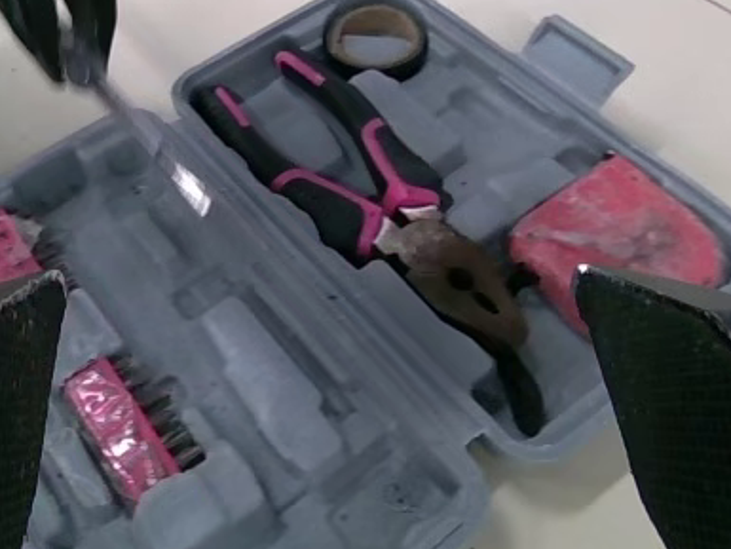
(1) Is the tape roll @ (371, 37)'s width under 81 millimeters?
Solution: yes
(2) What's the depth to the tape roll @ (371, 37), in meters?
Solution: around 0.328 meters
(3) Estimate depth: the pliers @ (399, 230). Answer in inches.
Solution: around 10.2 inches
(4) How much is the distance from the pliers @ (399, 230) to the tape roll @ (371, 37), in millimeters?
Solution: around 110 millimeters
